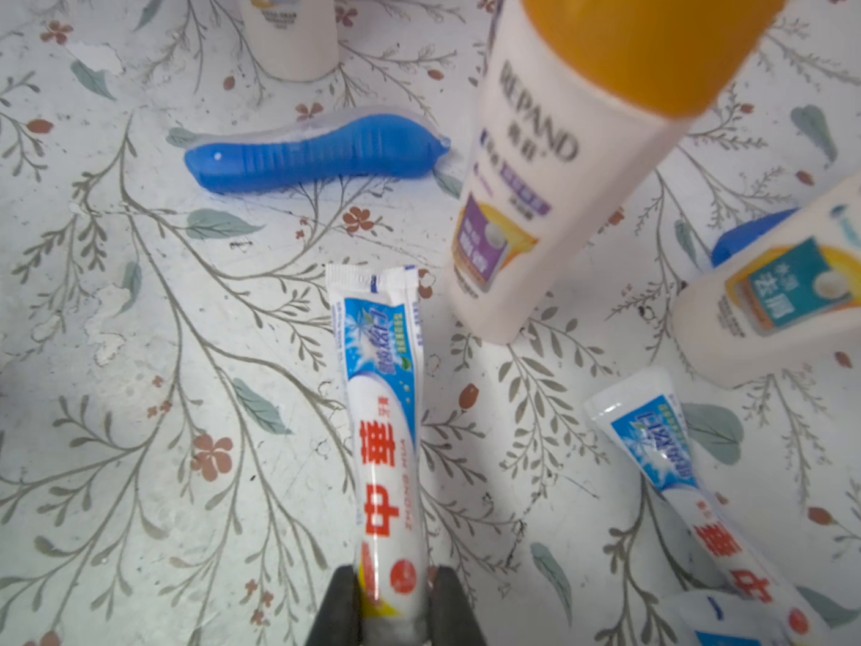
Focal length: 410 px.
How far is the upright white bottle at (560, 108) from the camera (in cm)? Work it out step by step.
Physical span: about 3.9 cm
Edge pixels: (490, 48), (643, 179)
Span in the image = sqrt((643 - 490)^2 + (179 - 48)^2) = 201 px
Distance = focal length * physical span / span in the image = 410 * 3.9 / 201 = 8.0 cm
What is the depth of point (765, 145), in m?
0.195
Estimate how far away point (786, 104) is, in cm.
20.3
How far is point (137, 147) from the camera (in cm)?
18.3
